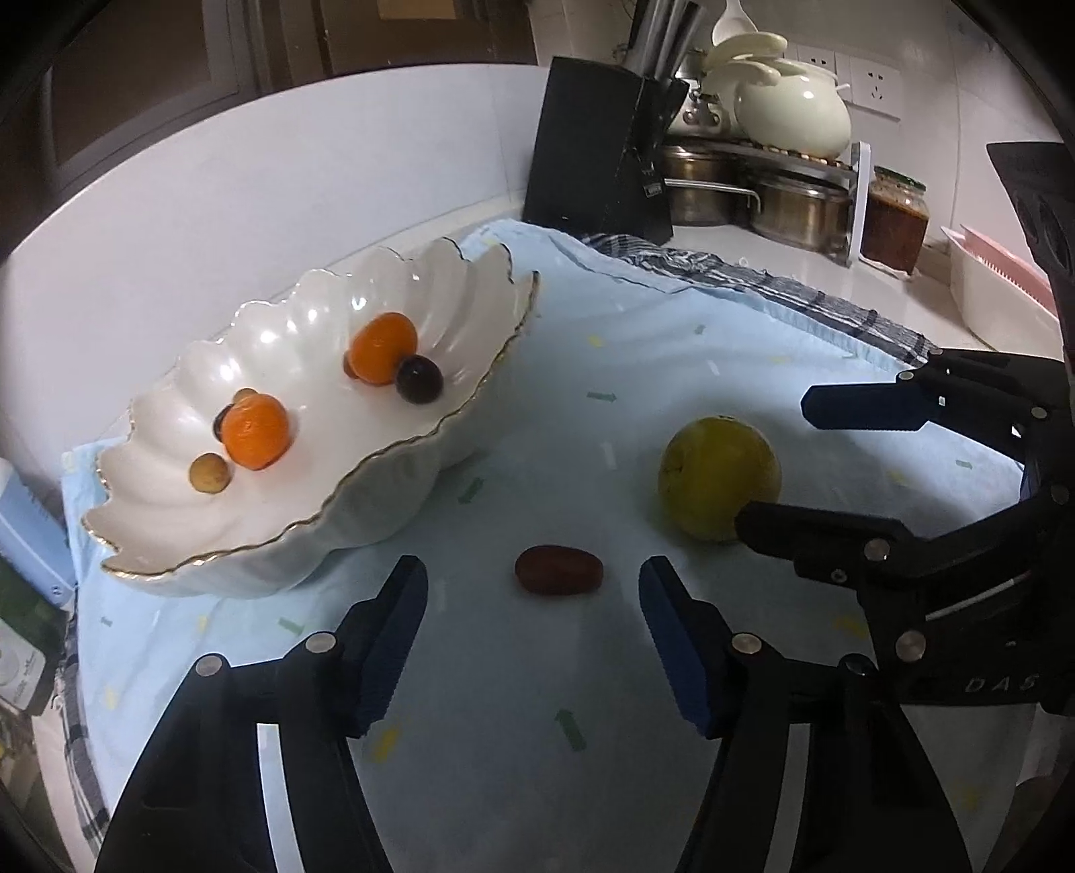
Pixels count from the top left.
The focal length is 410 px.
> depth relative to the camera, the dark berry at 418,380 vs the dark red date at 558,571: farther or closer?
Farther
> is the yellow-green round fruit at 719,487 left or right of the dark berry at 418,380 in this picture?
Right
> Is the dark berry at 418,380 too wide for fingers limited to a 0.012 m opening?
Yes
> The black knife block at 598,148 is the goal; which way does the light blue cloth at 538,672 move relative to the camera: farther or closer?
Farther
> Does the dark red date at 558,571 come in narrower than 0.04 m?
Yes
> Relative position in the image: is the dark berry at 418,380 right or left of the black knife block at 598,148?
Left
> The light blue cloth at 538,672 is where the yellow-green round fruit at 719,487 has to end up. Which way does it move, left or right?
Left
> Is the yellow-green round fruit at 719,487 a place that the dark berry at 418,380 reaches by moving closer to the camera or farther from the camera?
Closer
